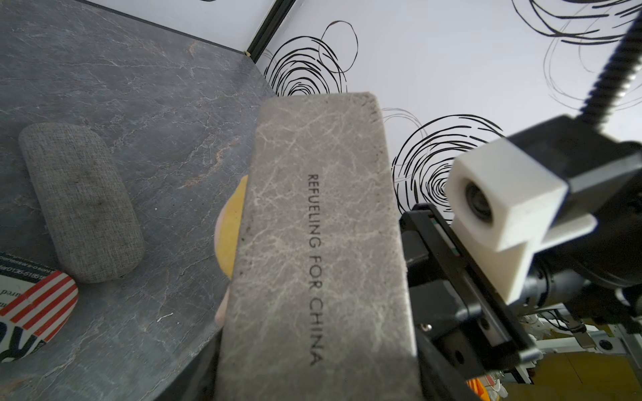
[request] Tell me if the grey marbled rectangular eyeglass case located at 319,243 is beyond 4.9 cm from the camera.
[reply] Yes
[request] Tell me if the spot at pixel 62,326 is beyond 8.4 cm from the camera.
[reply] Yes
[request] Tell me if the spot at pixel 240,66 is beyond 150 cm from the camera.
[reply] No
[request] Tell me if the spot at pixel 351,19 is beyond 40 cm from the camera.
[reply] Yes
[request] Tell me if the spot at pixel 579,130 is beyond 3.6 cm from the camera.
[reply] Yes
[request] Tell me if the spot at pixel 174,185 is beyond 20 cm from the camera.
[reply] Yes
